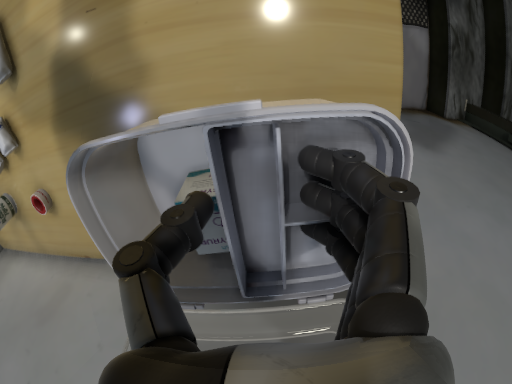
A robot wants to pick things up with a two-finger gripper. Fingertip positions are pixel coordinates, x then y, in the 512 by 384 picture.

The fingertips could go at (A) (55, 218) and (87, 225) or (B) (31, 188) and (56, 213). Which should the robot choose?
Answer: B

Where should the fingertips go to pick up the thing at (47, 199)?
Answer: [[32, 184], [55, 214]]

